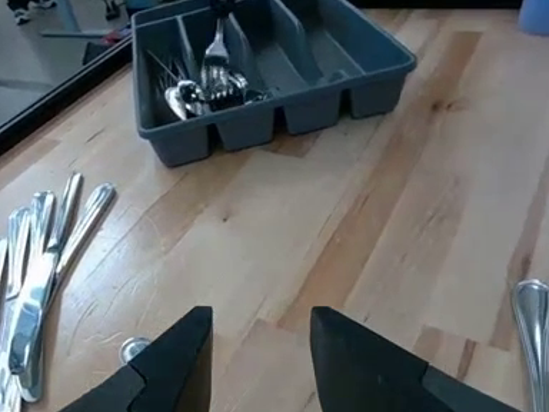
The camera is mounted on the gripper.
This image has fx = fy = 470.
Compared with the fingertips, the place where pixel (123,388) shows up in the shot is lower.
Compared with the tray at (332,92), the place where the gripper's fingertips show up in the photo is lower.
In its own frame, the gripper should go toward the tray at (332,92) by 8 cm right and 5 cm up.
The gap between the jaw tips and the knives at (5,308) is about 27 cm.
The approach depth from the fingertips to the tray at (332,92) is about 30 cm.
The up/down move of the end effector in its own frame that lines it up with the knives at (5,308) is 10 cm down.
